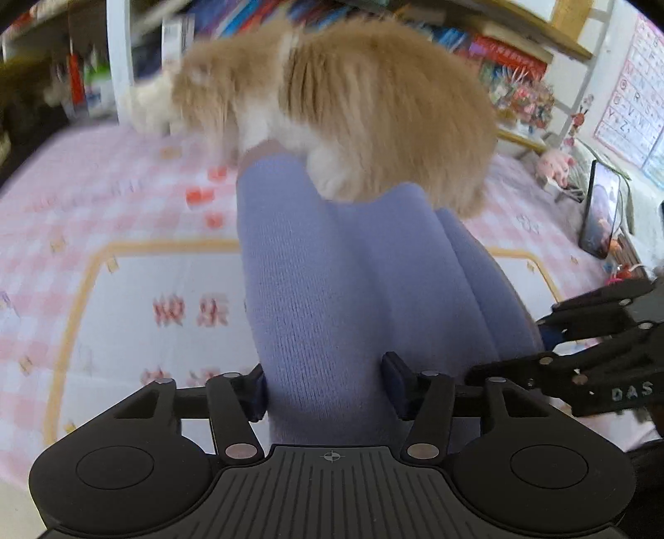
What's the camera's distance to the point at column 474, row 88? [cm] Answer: 28.6 cm.
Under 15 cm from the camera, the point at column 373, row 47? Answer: No.
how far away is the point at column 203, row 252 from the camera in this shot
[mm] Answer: 264 mm.
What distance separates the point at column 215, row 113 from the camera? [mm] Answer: 274 mm.
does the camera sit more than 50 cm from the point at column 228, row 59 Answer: No.
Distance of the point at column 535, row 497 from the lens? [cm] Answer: 4.0 cm.
